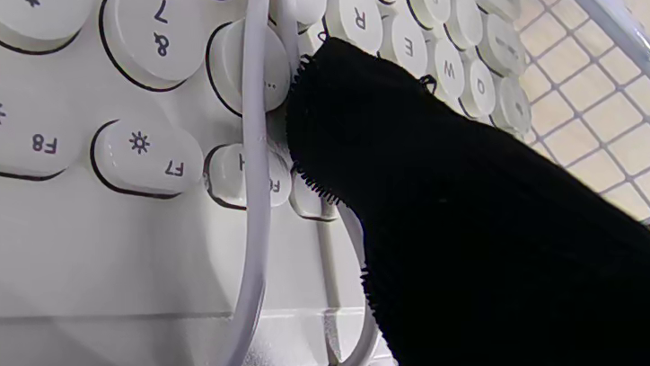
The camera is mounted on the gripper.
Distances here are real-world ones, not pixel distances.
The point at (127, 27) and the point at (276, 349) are 7 cm apart.
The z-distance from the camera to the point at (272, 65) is 10 cm.
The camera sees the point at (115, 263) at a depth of 8 cm.
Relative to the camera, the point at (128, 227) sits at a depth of 8 cm.
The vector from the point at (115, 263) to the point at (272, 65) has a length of 5 cm.
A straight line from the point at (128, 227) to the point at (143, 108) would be 2 cm long.
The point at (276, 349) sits 10 cm from the camera.
